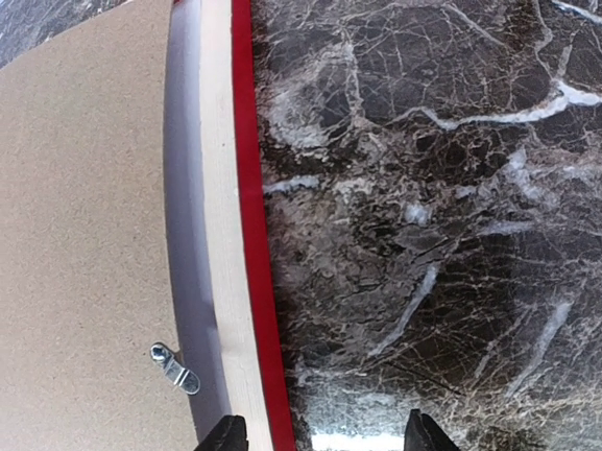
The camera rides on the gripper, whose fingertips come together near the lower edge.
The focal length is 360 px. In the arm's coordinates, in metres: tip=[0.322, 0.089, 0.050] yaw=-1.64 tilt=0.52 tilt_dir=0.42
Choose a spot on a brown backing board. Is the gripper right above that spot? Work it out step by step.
Brown backing board: pixel (96, 427)
Spot straight below the gripper: (353, 385)
Gap right in the picture ~ -0.139 m
Gap up in the picture ~ -0.046 m
Picture right, in the arm's axes = (cos(yaw), sin(yaw)) = (cos(-1.64), sin(-1.64)) = (-0.069, -0.998)
Picture up, in the arm's axes = (-sin(yaw), cos(yaw)) = (0.998, -0.069)
Move = gap right * picture right + gap up * picture up = -0.139 * (-0.069, -0.998) + (-0.046) * (0.998, -0.069) = (-0.036, 0.142) m
Goal = tip + move = (0.322, 0.089) + (-0.036, 0.142) = (0.286, 0.231) m
Distance to move = sqrt((-0.036)**2 + 0.142**2) = 0.146 m
Lined up (within 0.02 m)? 0.146 >= 0.02, so no
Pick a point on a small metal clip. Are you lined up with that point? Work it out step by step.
Small metal clip: pixel (182, 376)
Spot straight below the gripper: (353, 385)
Gap right in the picture ~ -0.066 m
Gap up in the picture ~ 0.001 m
Picture right, in the arm's axes = (cos(yaw), sin(yaw)) = (cos(-1.64), sin(-1.64)) = (-0.069, -0.998)
Picture up, in the arm's axes = (-sin(yaw), cos(yaw)) = (0.998, -0.069)
Move = gap right * picture right + gap up * picture up = -0.066 * (-0.069, -0.998) + 0.001 * (0.998, -0.069) = (0.006, 0.066) m
Goal = tip + move = (0.322, 0.089) + (0.006, 0.066) = (0.328, 0.155) m
Distance to move = sqrt(0.006**2 + 0.066**2) = 0.066 m
Lined up (within 0.02 m)? 0.066 >= 0.02, so no
